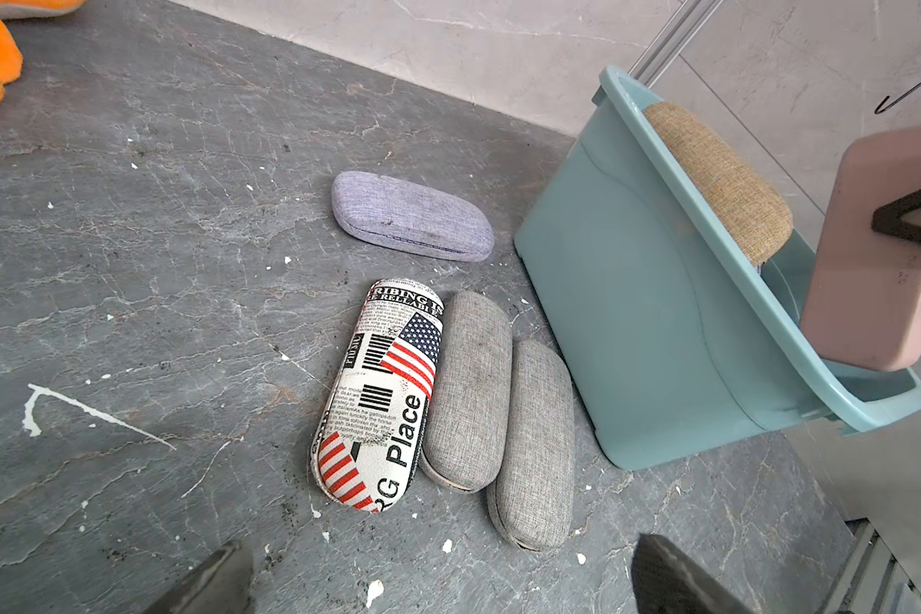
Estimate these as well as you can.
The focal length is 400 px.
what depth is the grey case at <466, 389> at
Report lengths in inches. 10.9 inches
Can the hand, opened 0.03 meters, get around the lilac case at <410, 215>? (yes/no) no
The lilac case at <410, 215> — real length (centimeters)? 15.6 centimeters
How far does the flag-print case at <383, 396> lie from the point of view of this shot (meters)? 0.245 meters
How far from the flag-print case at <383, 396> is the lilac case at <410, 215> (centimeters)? 16.4 centimeters
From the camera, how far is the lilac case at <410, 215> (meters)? 0.341 meters
